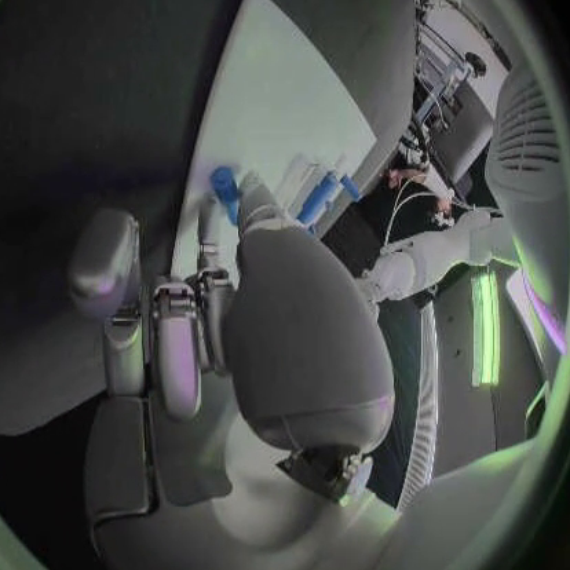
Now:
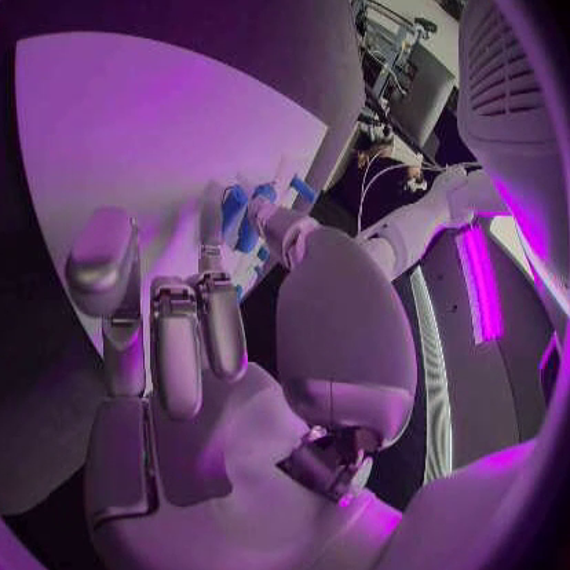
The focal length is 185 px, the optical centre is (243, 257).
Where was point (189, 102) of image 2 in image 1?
[312, 85]
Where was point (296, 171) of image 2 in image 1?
[348, 168]
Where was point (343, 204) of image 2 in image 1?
[366, 218]
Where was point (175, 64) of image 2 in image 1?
[315, 55]
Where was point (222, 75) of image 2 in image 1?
[333, 74]
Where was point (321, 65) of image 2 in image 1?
[386, 85]
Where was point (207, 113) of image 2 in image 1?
[317, 97]
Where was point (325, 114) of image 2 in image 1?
[377, 126]
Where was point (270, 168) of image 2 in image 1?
[333, 158]
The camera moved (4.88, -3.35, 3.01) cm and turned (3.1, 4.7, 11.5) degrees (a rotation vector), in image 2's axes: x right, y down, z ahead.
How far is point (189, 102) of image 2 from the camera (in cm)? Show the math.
Match in image 1: (312, 85)
Lens distortion: too large to triangulate
Depth ≈ 8.3 cm
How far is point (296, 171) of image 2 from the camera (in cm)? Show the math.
Match in image 1: (348, 168)
Lens distortion: too large to triangulate
Depth ≈ 28.0 cm
